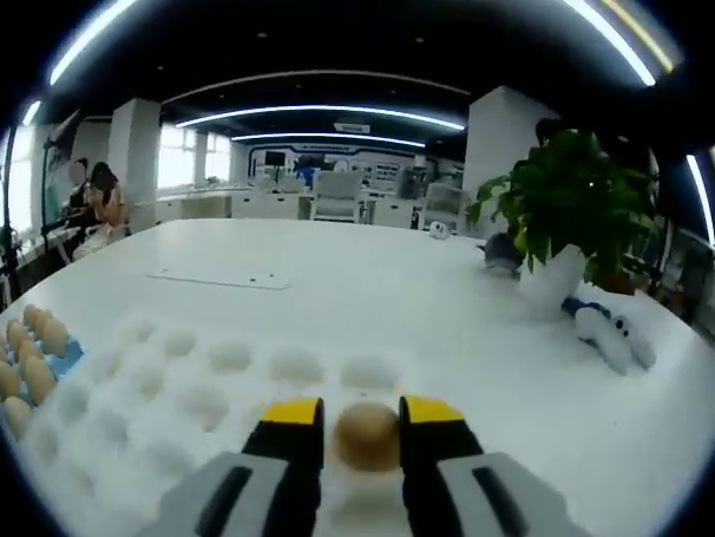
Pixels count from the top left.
Between the point at x=343, y=158 and the point at x=274, y=395, the nearer to the camera turns out to be the point at x=274, y=395.
Measured in 3D, the distance from the point at x=464, y=181 to the point at x=348, y=204 is 2.00m.
The depth of the point at x=464, y=181 minus the depth of the point at x=348, y=204 comes out to 0.87m.
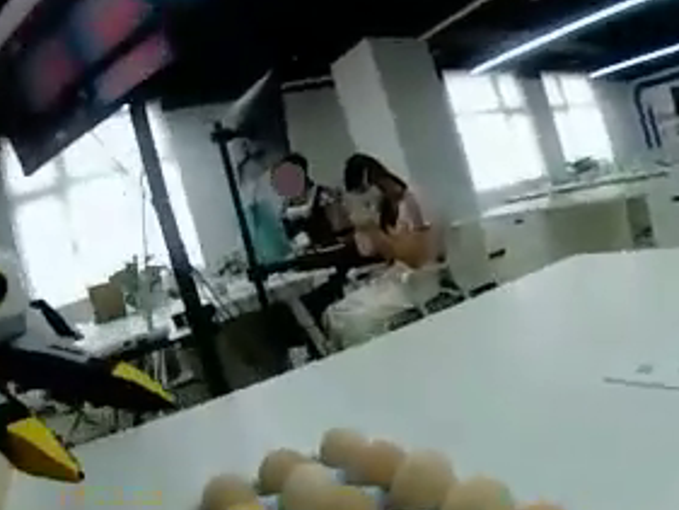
Between the point at x=556, y=102 and the point at x=670, y=477, the nearer to the camera turns out to be the point at x=670, y=477.
Measured in 3D, the distance from the point at x=556, y=102 to the point at x=271, y=337 is 5.35m.
The depth of the point at x=450, y=112 minus the depth of the point at x=489, y=344 comes out to 4.09m.
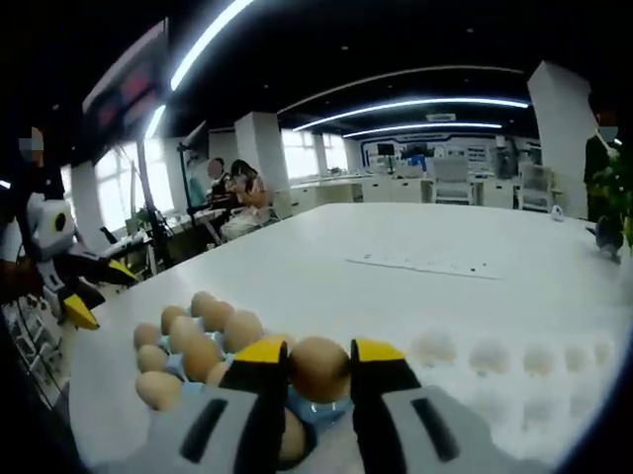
Between the point at x=253, y=322 and the point at x=144, y=232, the nearer to the camera turns out to be the point at x=253, y=322.
Measured in 3D, the distance from the point at x=342, y=106 to the point at x=213, y=209 is 4.05m.
The depth of the point at x=342, y=106 minus the depth of the point at x=213, y=209 comes out to 2.15m.
